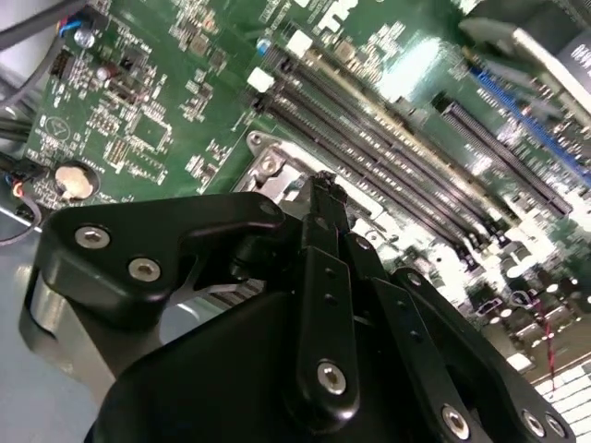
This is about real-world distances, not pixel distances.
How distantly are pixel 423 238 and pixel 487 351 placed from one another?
0.117 metres

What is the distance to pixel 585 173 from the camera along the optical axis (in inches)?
6.98

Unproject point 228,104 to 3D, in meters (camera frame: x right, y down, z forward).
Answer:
(-0.031, -0.055, 0.174)

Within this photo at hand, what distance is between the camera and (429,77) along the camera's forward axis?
0.532ft

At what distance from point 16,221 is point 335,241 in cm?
19.5

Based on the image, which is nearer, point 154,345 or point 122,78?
point 154,345

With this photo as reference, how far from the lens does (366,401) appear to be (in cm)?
7.0

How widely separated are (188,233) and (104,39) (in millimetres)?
128

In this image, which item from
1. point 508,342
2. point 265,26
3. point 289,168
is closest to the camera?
point 265,26

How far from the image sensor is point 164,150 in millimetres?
189

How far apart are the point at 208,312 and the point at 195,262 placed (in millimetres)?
162

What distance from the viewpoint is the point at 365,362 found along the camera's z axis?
79mm

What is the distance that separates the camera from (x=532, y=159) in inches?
7.04

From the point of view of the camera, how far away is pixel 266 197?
11.9 cm

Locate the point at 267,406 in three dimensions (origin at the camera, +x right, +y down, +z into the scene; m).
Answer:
(-0.005, 0.032, 0.061)

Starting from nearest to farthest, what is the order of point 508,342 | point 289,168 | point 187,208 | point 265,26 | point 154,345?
point 154,345 < point 187,208 < point 265,26 < point 289,168 < point 508,342

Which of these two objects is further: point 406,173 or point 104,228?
point 406,173

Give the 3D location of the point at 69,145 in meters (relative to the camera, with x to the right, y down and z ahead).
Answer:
(-0.118, -0.039, 0.190)

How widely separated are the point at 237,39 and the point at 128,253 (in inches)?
4.78

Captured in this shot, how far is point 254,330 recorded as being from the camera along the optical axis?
0.075 meters

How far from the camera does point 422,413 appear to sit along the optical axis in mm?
65

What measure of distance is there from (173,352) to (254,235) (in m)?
0.047
